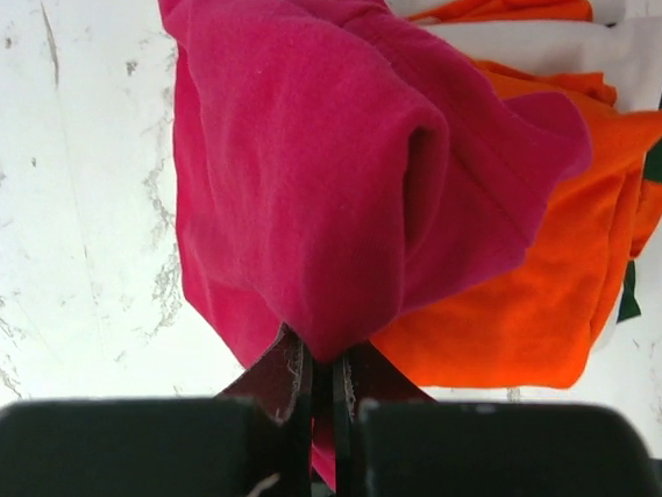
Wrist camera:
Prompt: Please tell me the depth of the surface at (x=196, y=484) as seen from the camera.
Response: 30 mm

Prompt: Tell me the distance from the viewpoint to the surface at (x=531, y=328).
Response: 242 mm

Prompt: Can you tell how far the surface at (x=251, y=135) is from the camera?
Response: 131 mm

